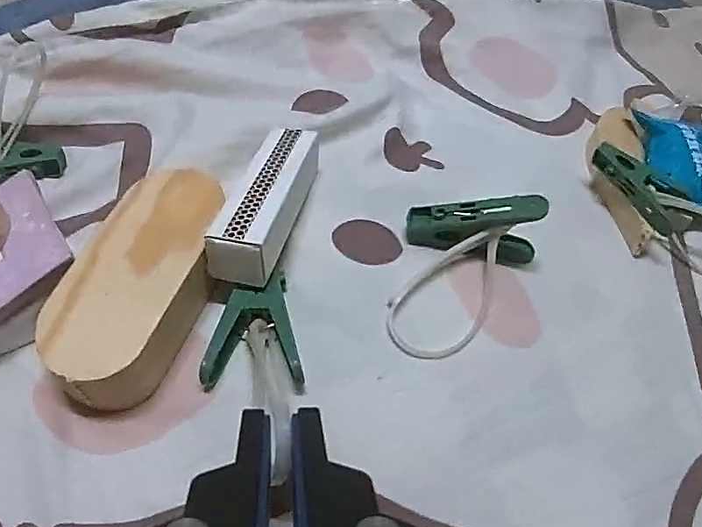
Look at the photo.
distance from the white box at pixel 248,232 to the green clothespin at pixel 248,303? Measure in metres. 0.023 metres
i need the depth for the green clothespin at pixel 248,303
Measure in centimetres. 17.2 centimetres
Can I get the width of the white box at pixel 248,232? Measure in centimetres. 2.3 centimetres
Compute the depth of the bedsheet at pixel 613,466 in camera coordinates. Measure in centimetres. 14.3 centimetres
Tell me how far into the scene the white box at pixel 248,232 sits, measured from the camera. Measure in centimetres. 16.8 centimetres
